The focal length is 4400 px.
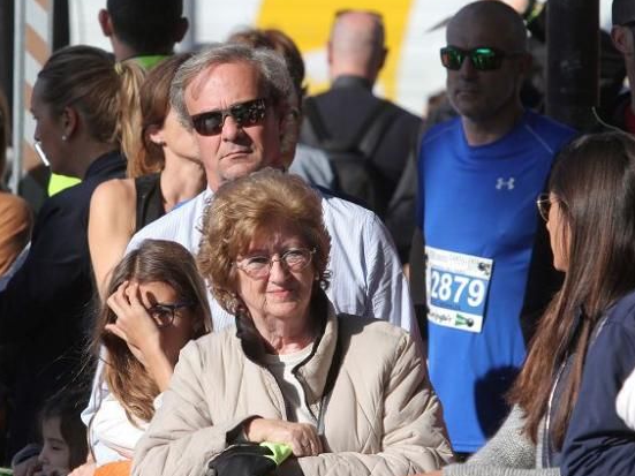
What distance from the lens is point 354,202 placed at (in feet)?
35.8

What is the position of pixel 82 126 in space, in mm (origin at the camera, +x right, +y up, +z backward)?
(-727, 346, -13591)

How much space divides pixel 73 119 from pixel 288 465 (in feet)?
15.2

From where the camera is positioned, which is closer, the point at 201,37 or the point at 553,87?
the point at 553,87

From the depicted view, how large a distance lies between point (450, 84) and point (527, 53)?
0.96ft

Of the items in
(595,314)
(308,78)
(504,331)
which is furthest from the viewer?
(308,78)

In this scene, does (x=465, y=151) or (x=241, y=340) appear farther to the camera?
(x=465, y=151)

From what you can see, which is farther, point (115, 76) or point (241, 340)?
point (115, 76)

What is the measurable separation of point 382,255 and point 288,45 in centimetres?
593

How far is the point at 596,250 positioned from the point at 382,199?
1050 cm

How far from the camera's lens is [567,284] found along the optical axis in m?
9.22

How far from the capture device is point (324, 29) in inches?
1510

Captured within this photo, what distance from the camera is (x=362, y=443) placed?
30.7 feet

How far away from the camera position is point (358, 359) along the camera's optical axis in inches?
371

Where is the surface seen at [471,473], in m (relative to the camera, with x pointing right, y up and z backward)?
(0.30, -0.46, -8.60)

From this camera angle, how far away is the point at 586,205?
922 cm

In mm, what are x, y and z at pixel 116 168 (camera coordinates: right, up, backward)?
(-584, 201, -12804)

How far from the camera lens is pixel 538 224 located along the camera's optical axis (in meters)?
12.9

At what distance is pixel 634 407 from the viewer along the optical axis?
23.3ft

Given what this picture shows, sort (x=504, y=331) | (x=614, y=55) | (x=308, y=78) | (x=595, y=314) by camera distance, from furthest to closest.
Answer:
(x=308, y=78)
(x=614, y=55)
(x=504, y=331)
(x=595, y=314)

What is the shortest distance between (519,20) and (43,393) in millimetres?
2440

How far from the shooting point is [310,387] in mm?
9430

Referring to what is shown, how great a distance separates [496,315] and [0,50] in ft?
29.8
